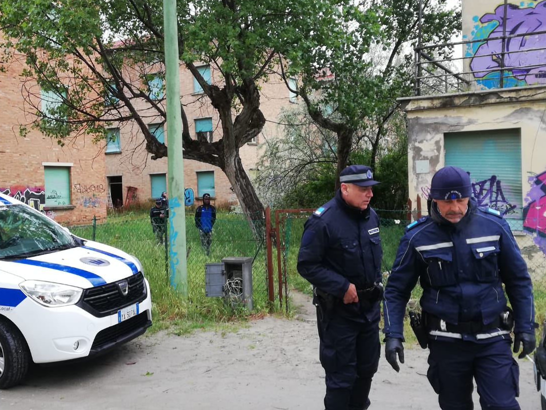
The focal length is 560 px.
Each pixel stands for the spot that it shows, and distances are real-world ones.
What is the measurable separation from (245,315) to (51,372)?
8.35 ft

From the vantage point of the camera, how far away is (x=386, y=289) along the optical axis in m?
3.30

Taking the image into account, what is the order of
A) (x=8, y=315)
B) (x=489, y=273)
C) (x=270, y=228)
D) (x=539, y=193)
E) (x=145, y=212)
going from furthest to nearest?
(x=145, y=212) → (x=539, y=193) → (x=270, y=228) → (x=8, y=315) → (x=489, y=273)

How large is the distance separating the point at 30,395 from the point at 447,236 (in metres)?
3.67

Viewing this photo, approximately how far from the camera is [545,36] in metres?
11.5

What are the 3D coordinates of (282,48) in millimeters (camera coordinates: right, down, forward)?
(166, -2947, 10536)

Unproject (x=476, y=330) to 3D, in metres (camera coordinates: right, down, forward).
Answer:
(1.02, 0.64, 2.93)

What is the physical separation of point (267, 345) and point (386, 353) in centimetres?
296

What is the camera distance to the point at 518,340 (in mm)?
3056

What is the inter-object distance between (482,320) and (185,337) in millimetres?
4130

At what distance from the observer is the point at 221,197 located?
1104 inches

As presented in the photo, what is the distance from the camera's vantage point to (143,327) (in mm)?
5491

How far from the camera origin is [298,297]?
8.62m

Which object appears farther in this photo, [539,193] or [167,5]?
[539,193]

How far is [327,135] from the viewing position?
1917 cm

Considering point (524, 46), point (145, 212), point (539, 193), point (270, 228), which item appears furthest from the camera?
point (145, 212)

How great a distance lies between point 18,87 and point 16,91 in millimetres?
168

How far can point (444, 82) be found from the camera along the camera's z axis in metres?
12.9

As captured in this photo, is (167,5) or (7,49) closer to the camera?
(167,5)

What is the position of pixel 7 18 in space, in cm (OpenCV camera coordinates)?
(-453, -319, 925)

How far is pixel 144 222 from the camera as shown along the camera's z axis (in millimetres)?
9565

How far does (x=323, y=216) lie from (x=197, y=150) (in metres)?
9.76
